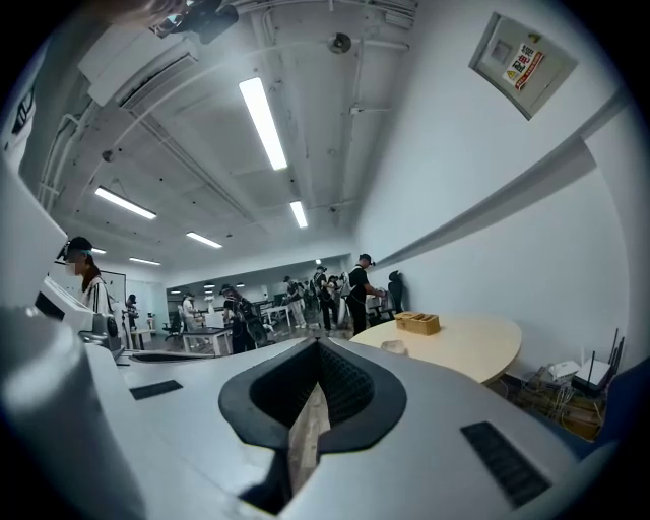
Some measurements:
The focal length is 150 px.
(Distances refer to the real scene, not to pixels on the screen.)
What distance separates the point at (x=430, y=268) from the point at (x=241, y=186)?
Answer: I get 3.60 m.
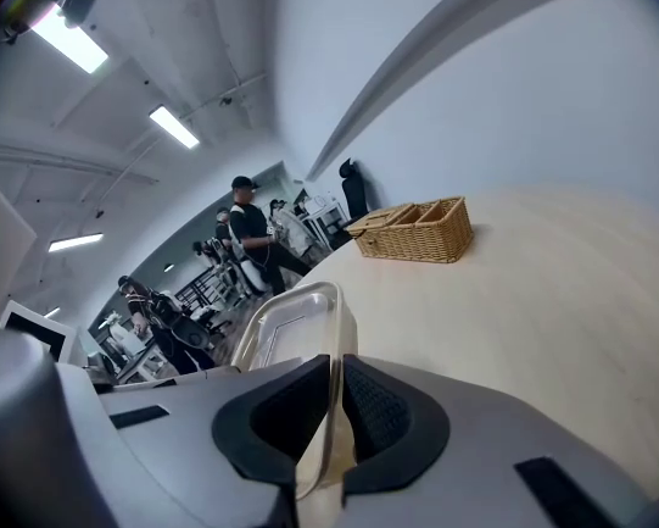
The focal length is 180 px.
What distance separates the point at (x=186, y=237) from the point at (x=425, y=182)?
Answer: I get 5.36 m.
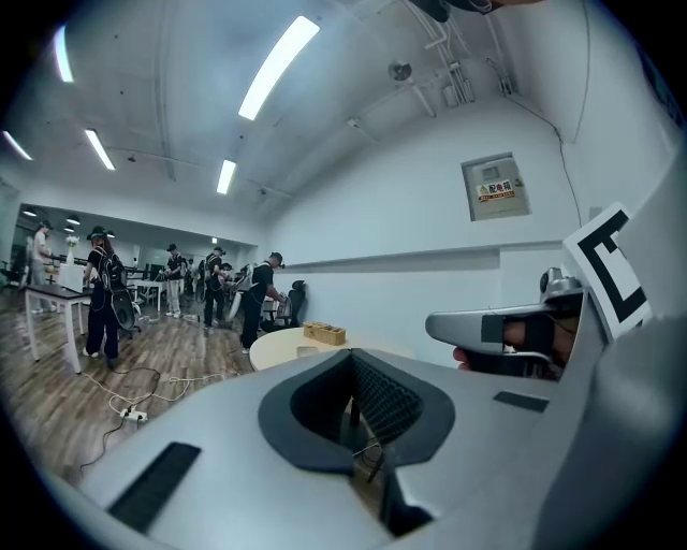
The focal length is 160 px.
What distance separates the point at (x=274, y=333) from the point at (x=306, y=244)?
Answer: I get 1.80 m.
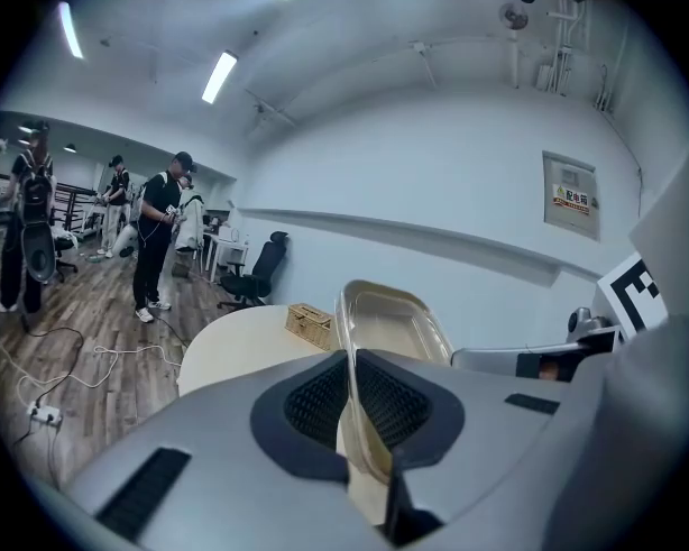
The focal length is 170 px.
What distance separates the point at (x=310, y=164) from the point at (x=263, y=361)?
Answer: I get 2.19 m.
